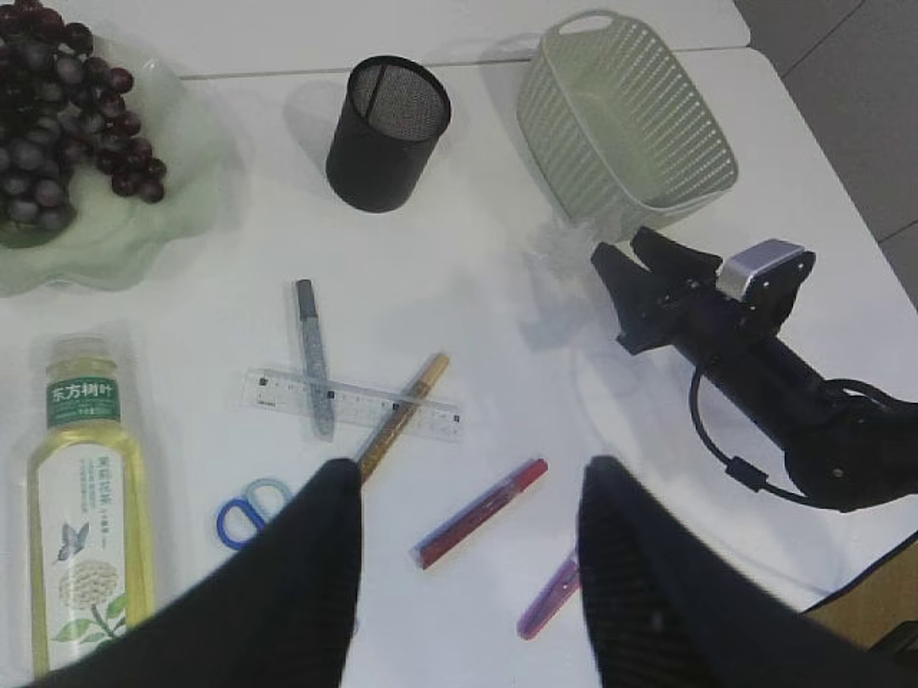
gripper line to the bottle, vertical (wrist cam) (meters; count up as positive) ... -0.19
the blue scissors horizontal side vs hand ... left
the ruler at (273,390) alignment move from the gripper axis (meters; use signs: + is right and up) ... [-0.14, -0.16]
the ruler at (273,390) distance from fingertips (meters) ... 0.42
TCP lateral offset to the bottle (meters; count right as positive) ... -0.21
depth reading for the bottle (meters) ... 0.39
